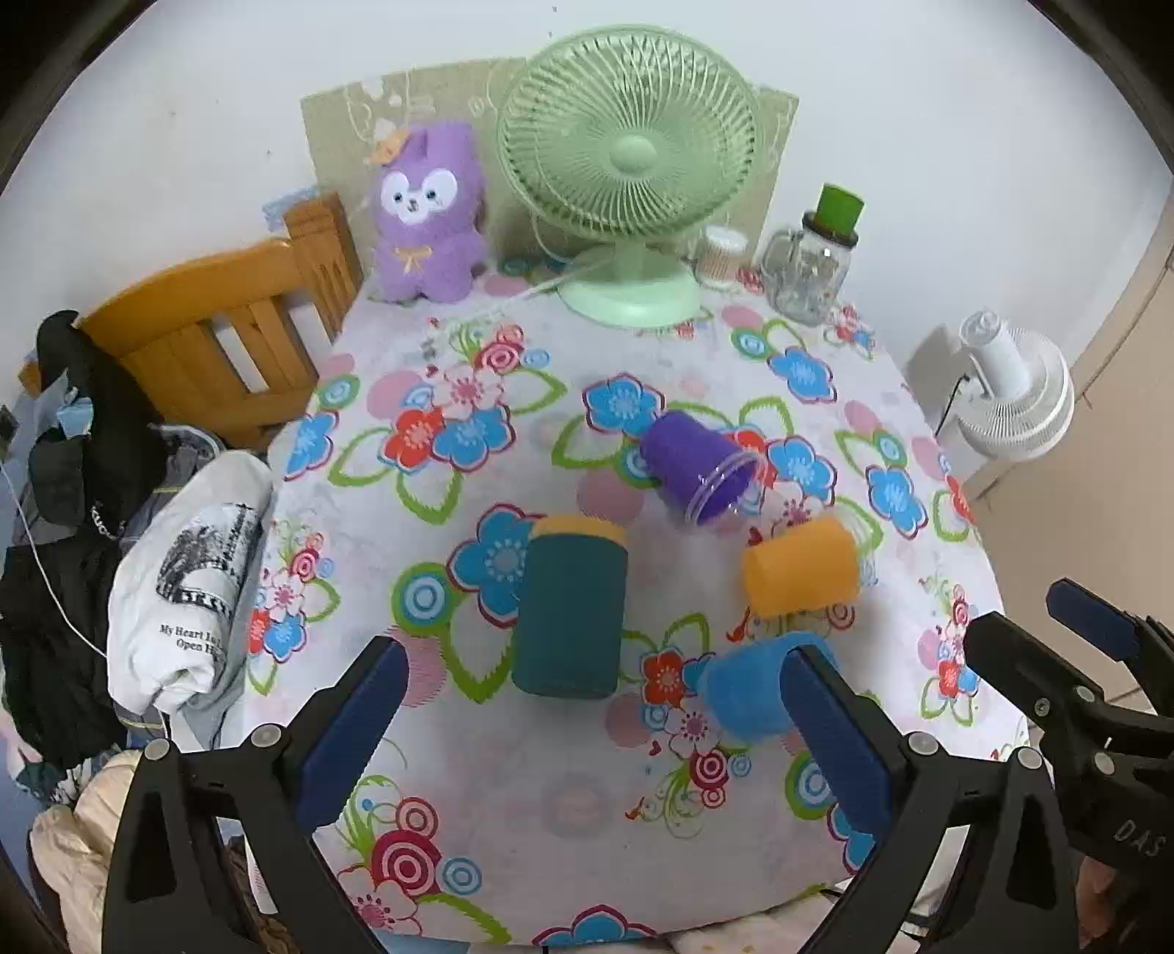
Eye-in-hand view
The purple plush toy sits 14.8 in from the camera.
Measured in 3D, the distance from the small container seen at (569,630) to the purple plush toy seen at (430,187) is 18.4 in.
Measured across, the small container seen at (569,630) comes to 2.5 in.
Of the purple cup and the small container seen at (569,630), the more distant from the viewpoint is the purple cup.
